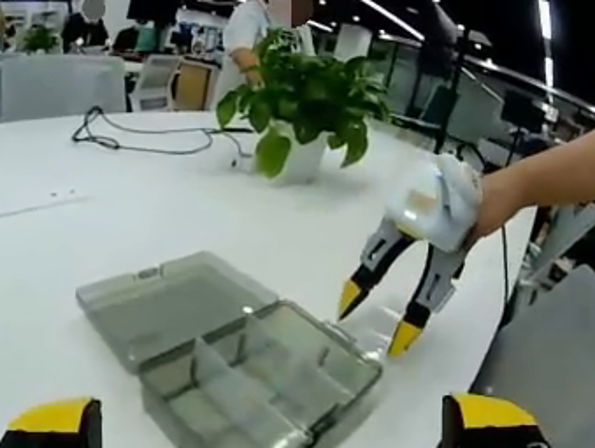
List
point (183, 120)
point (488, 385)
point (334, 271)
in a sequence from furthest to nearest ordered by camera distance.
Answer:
point (183, 120)
point (334, 271)
point (488, 385)

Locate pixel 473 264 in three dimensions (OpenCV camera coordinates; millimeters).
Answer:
(335, 73, 645)

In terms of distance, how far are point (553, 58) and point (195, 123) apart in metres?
5.38

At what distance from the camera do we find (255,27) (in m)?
1.42

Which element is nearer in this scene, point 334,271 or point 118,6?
point 334,271

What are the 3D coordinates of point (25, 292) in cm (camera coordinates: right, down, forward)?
(-27.6, 6.8, 29.9)

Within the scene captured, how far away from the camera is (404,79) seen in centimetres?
497.2

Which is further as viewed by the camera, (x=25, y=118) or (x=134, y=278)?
(x=25, y=118)

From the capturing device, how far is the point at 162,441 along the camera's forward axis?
21.7cm

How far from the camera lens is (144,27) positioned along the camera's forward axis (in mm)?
3119

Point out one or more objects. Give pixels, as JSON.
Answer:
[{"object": "box", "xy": [244, 373]}]

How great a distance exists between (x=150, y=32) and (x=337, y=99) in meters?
3.37

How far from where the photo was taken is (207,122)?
1167 millimetres

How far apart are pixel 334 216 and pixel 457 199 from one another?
1.358ft

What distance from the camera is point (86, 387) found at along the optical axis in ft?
0.77

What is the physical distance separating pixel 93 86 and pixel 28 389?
112.5 cm

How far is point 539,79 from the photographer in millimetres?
4356

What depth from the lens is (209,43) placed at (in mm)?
5116
